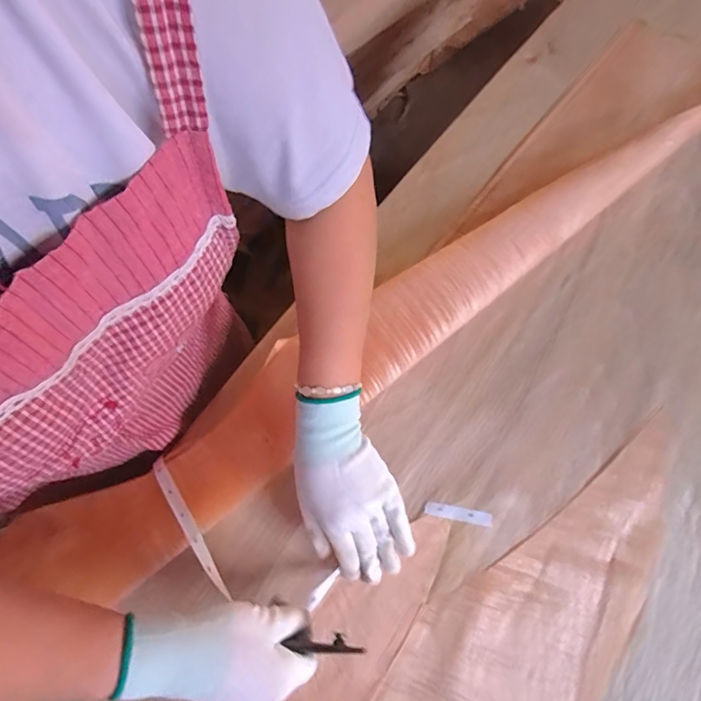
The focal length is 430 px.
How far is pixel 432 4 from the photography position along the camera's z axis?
1339 millimetres

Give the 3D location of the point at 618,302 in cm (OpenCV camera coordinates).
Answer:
(33.9, -6.0, 55.2)

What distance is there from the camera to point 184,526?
42.2cm

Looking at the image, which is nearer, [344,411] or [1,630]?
[1,630]

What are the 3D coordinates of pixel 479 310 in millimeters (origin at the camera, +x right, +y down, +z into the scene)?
(152, -47, 514)

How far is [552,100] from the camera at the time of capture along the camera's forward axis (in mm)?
712

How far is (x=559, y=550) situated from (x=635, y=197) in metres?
0.464

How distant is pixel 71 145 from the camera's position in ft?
0.644

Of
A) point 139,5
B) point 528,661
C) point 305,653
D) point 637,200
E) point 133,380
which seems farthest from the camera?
point 637,200

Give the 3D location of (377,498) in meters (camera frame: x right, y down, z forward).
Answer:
(0.024, 0.136, 0.393)

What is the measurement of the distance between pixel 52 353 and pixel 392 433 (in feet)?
1.109

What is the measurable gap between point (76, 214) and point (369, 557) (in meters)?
0.361

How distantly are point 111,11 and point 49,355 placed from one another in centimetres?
16.1

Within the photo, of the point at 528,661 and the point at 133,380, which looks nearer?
the point at 133,380

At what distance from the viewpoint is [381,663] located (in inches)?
15.90

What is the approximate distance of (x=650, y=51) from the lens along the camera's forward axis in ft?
2.496

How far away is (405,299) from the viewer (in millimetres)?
507

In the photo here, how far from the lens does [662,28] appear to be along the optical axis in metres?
0.748

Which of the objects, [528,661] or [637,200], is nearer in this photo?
[528,661]

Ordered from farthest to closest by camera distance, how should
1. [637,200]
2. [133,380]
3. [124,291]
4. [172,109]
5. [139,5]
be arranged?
[637,200]
[133,380]
[124,291]
[172,109]
[139,5]

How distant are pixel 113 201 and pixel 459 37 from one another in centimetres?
223.6

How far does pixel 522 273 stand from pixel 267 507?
1.307ft

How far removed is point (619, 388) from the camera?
51.1 centimetres
